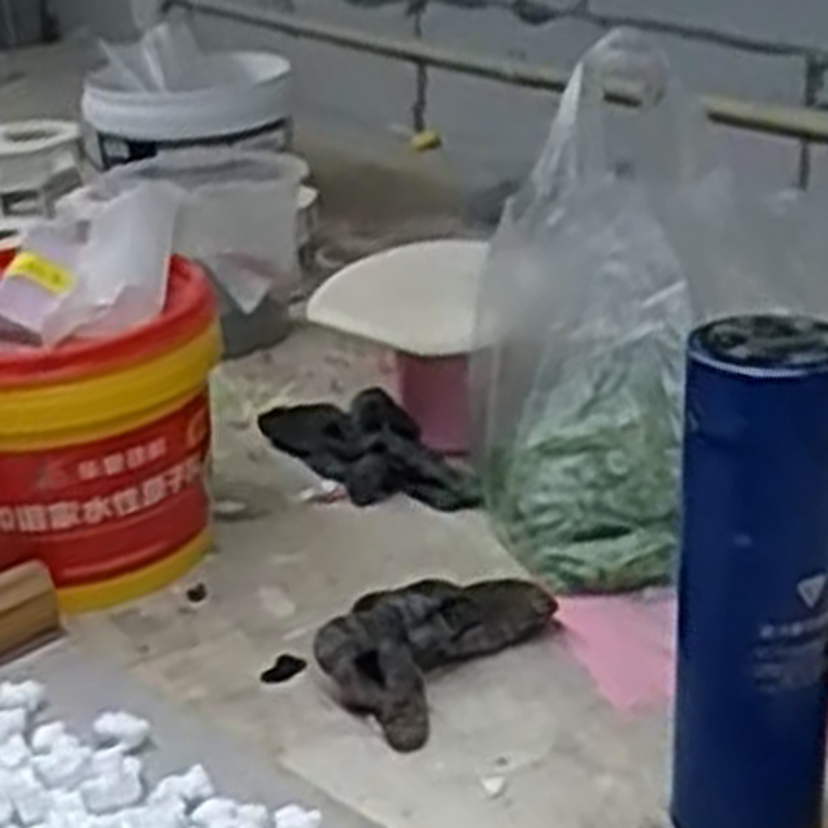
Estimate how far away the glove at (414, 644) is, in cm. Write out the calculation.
Edge pixels: (383, 737), (543, 587)
True size ≈ 11.4 cm
Size in pixels = √((543 − 383)² + (737 − 587)²) = 219 px
Focal length ≈ 1540 px
Distance = focal length × true size ÷ size in pixels = 1540 × 11.4 ÷ 219 = 80.2 cm
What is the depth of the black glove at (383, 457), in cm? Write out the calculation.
Edge pixels: (258, 416), (481, 504)
True size ≈ 15.8 cm
Size in pixels = √((481 − 258)² + (504 − 416)²) = 240 px
Distance = focal length × true size ÷ size in pixels = 1540 × 15.8 ÷ 240 = 101.4 cm
